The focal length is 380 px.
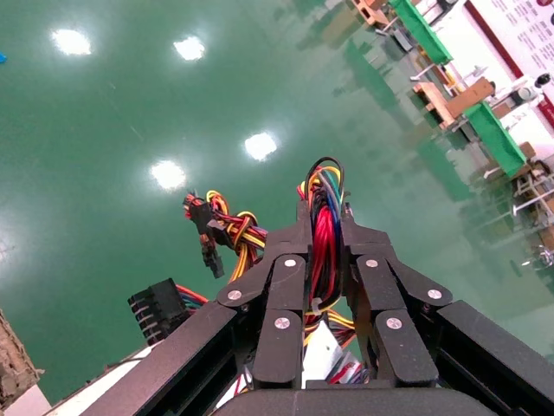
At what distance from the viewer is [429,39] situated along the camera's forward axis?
213.52 inches

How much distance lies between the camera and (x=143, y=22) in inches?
77.78

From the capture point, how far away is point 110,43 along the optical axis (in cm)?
173.3

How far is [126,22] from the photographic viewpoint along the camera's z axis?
74.23 inches
